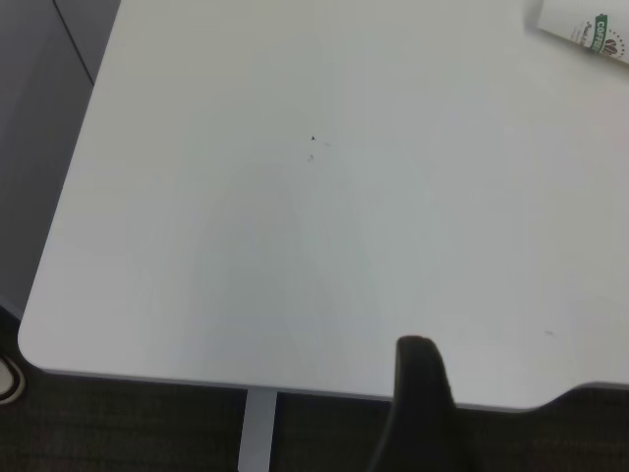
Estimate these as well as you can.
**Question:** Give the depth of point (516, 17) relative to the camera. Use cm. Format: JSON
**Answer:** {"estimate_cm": 63.2}

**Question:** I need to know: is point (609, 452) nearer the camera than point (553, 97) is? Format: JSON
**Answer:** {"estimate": false}

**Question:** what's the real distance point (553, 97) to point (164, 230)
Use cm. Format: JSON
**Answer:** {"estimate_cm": 38.9}

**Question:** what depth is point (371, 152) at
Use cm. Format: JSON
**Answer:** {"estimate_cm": 56.0}

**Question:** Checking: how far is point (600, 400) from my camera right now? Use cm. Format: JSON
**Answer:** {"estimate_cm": 136.9}

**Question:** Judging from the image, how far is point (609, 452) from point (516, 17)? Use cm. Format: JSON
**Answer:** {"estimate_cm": 106.5}

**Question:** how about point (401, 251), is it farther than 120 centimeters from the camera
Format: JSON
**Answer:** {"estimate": false}

